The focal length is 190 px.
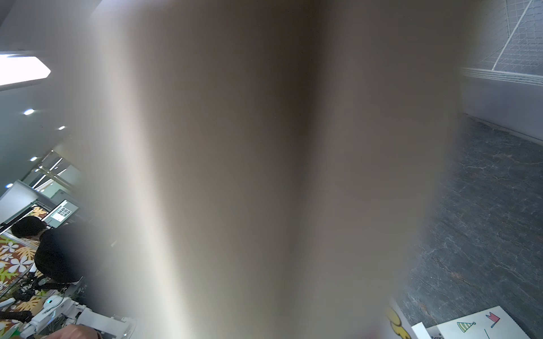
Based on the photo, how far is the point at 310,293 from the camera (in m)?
0.08

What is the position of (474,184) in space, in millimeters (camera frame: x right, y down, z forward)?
(554, 51, 521)

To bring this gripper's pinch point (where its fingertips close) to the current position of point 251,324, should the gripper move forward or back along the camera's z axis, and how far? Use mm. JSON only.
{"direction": "back", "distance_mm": 35}

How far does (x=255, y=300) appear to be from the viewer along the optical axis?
6.9 centimetres

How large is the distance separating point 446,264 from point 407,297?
11.6 cm

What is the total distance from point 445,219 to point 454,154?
0.23 metres

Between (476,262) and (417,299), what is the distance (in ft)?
0.49

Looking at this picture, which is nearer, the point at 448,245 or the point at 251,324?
the point at 251,324

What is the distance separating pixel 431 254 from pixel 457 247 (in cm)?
5.4

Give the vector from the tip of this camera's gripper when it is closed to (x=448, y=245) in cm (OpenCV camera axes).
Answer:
(43.1, 13.5, 37.2)

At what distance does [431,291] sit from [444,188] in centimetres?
28.3

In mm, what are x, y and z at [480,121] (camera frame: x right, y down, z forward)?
(693, -134, 632)

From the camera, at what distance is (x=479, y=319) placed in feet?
1.18

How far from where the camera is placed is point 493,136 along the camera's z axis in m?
0.58

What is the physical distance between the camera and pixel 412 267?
48.0cm

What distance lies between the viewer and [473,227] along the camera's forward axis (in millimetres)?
463

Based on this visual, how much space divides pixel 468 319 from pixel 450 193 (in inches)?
11.57

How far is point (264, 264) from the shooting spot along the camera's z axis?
0.06 meters

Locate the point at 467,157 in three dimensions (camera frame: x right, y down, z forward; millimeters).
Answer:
(596, -21, 581)

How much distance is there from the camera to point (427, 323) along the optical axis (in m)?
0.40

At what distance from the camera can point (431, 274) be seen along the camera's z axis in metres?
0.45
